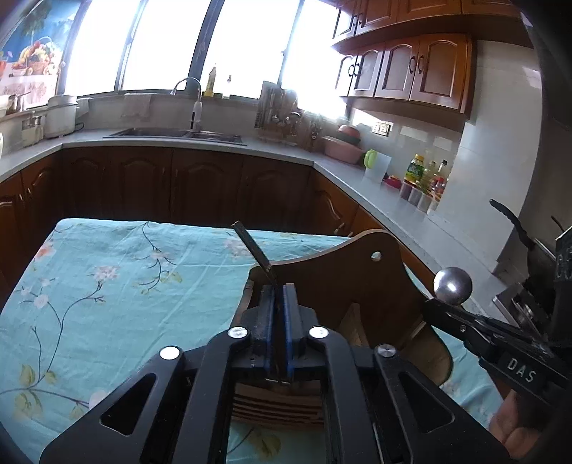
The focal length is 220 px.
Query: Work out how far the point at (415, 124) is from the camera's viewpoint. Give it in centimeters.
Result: About 100.0 cm.
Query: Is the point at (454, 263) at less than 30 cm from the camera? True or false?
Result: false
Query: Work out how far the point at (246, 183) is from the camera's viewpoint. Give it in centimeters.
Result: Close to 109.5 cm.
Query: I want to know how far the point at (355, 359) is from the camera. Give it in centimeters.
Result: Approximately 6.5 cm.
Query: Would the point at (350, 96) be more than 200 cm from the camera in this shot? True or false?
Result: false
